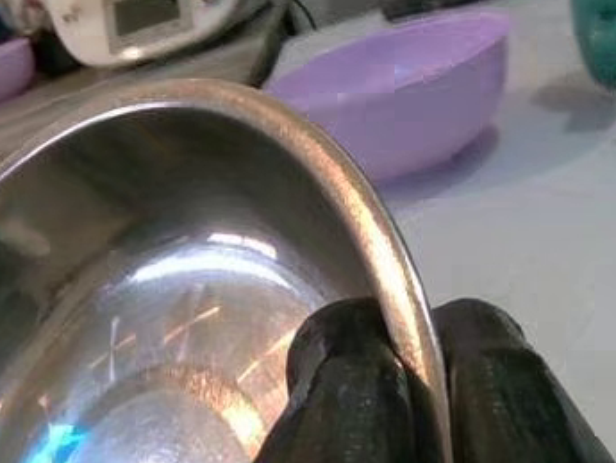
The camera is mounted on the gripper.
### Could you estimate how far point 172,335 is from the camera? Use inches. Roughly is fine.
6 inches

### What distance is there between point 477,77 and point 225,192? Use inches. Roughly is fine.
9 inches

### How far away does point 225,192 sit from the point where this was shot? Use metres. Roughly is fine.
0.15 metres

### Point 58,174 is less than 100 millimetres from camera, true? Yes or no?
no

